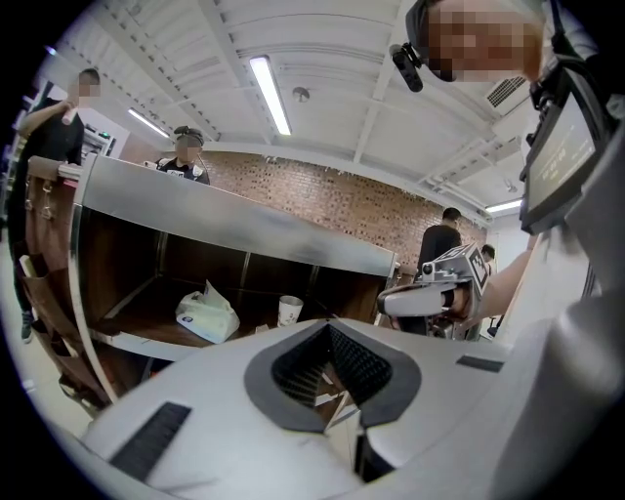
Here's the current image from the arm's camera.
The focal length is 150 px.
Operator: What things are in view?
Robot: There is a pack of tissues, a cup, a cabinet-like unit, a gripper, a screen, ceiling lights, a brick-patterned wall and several people.
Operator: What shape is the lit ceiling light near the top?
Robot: A long, thin rectangle
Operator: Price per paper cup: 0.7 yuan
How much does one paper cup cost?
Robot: One paper cup costs 0.7 yuan.
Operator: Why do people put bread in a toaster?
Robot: To make it warm and crisp
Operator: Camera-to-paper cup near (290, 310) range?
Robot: Its depth is about 0.39 m.
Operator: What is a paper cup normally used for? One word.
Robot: Drinking
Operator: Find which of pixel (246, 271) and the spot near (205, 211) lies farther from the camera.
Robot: Pixel (246, 271), I'd say.
